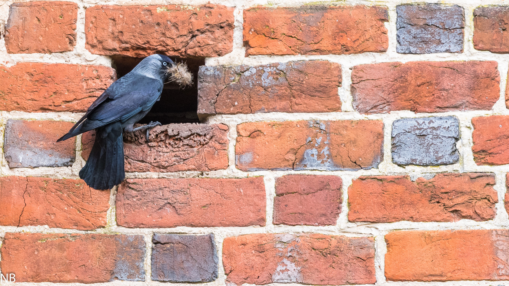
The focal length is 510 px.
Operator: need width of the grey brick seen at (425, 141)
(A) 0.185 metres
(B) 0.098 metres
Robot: B
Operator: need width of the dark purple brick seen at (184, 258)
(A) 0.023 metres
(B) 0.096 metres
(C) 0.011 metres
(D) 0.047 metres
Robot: B
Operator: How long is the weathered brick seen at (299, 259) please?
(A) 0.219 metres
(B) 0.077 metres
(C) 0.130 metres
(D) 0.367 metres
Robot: A
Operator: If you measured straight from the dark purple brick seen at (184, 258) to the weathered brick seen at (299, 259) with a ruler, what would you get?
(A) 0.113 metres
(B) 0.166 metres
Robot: B
